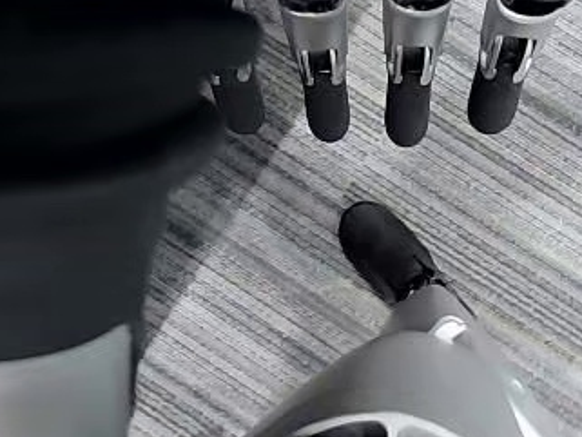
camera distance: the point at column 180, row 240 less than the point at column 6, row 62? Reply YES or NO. NO
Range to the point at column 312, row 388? around 13.5 cm
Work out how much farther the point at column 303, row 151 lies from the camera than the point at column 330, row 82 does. around 43.4 cm
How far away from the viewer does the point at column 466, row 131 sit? around 56.7 cm
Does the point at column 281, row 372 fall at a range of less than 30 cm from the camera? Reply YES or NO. NO
